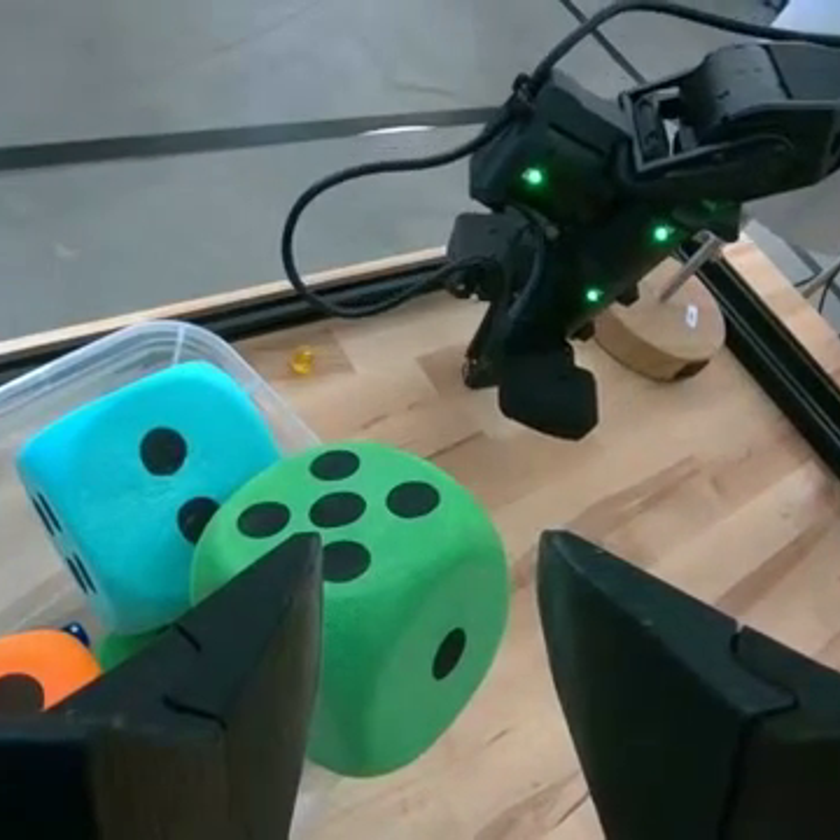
A robot computes the horizontal offset from the orange die at (17, 675) to the bright green die at (416, 561) in image pixels, with x increasing rightward. Is that offset negative or positive?
positive
Say someone nudges the orange die at (17, 675) straight toward the middle of the picture. Would it slide left or right?
right
